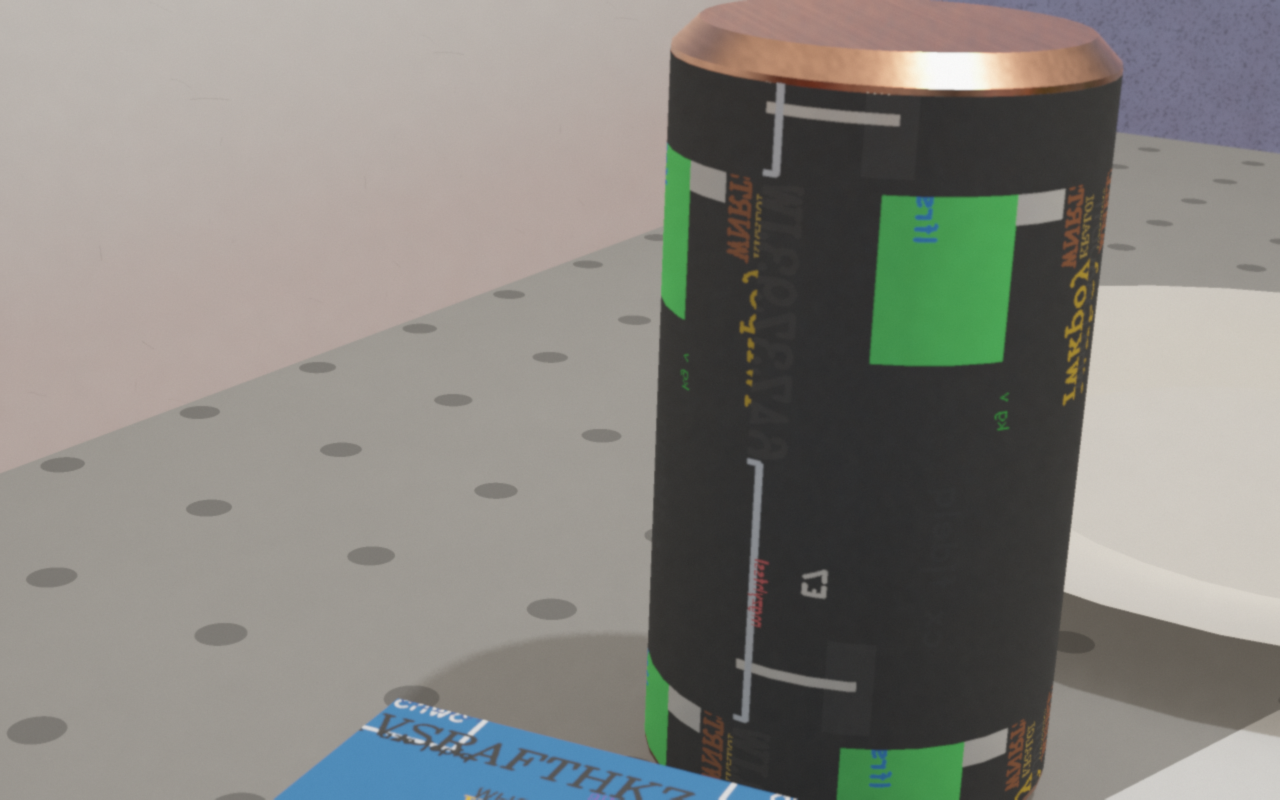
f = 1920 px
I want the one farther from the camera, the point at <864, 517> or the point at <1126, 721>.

the point at <1126, 721>

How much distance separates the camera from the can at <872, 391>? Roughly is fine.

27 centimetres

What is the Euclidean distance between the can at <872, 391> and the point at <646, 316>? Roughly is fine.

30 centimetres

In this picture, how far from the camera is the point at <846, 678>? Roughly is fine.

28 centimetres

